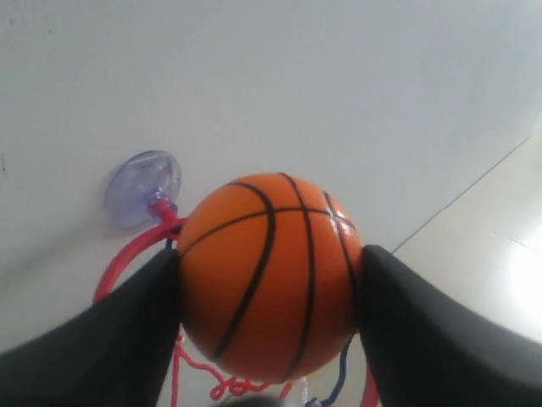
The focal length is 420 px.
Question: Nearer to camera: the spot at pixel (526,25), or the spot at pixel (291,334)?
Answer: the spot at pixel (291,334)

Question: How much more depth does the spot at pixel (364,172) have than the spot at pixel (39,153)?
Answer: about 23 cm

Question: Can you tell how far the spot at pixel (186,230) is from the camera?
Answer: about 12 cm

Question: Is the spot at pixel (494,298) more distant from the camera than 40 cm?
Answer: yes

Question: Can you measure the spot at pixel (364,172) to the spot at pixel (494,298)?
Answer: about 30 cm

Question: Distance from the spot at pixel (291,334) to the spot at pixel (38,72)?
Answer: about 11 cm

